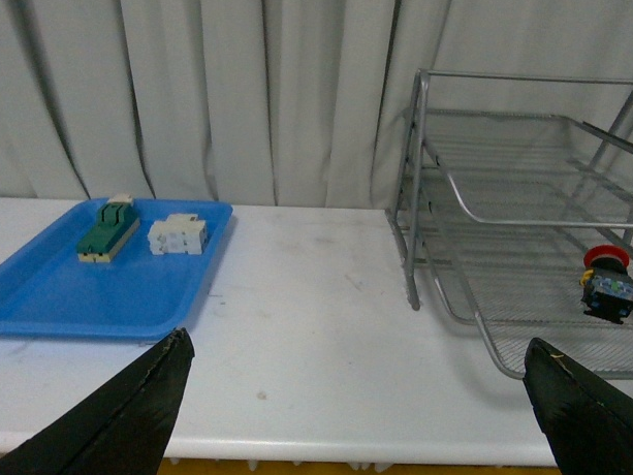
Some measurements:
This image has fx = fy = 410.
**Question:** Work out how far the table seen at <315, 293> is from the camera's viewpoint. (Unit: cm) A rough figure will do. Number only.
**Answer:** 54

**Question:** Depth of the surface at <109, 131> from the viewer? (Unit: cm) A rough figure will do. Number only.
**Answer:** 68

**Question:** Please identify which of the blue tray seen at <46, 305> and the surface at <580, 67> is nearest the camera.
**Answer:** blue tray seen at <46, 305>

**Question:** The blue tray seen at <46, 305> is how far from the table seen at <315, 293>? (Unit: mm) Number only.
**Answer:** 341

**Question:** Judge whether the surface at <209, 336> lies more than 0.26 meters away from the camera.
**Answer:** yes

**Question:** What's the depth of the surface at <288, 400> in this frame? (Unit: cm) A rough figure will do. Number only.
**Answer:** 39

